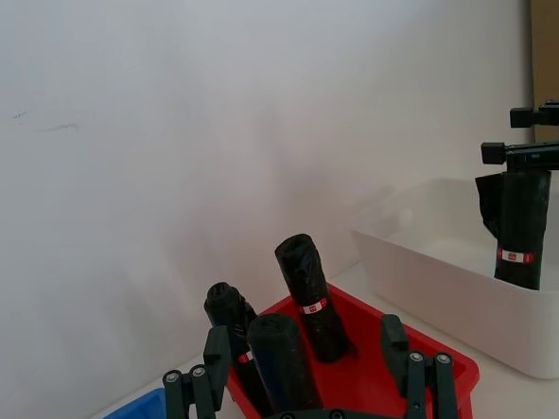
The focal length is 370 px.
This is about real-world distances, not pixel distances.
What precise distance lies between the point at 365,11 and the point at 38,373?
664 millimetres

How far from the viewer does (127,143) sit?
45.2cm

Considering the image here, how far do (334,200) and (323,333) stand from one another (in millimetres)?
243

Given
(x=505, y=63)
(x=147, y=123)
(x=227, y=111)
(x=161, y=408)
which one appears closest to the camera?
(x=161, y=408)

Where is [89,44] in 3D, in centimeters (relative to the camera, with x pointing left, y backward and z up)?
(21.2, -41.9, 18.4)

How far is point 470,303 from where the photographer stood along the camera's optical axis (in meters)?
0.367

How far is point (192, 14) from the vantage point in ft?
1.518

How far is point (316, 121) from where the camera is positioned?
0.566 metres

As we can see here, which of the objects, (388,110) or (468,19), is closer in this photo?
(388,110)

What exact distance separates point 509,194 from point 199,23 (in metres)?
0.402

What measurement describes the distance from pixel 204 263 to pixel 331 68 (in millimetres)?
344

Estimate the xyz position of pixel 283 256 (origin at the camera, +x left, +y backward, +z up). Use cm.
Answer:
(-0.4, -39.4, -5.0)

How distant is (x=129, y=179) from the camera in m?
0.460

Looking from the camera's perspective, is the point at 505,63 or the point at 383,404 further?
the point at 505,63

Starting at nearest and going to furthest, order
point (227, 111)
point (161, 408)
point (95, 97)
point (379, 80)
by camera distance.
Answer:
point (161, 408)
point (95, 97)
point (227, 111)
point (379, 80)

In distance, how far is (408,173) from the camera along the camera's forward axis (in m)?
0.669

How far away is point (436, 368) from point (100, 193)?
41.6 centimetres

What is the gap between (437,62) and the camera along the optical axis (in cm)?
65.3

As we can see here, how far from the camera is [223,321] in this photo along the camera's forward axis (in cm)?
35.4

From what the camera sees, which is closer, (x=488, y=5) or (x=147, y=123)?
(x=147, y=123)

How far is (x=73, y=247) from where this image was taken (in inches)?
17.41

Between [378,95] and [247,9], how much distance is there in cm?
24.9

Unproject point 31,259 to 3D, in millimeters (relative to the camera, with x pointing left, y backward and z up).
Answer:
(279, -424, -57)
